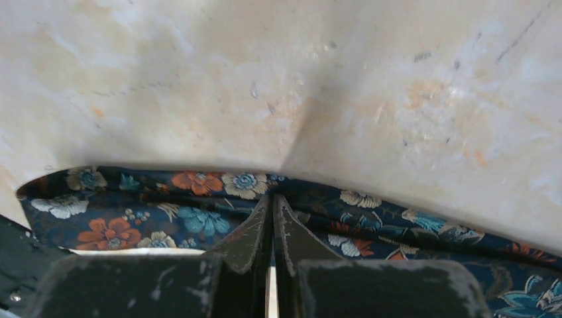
### I need the actual distance from point <516, 91> to point <335, 165>, not the on-screen one.
That's roughly 7.6 centimeters.

### nearer the camera? point <516, 91> or point <128, 281>
Point <128, 281>.

### What's the z-distance of point <309, 228> from the camera?
Roughly 15.2 centimeters from the viewpoint.

### Of the two, point <30, 99> and point <335, 165>, which is closest to the camera?
Point <335, 165>, I think.

### What is the distance between the camera and point <325, 112>?
12.8 centimeters from the camera.

### What's the distance to point <214, 20> from the camera position?
The depth is 12.3 centimeters.

### Based on this photo, what's the distance between point <128, 281> and point <214, 20>?
My estimate is 11.8 centimeters.

### Distance from point <309, 228> to point <325, 112>?
I get 6.3 centimeters.

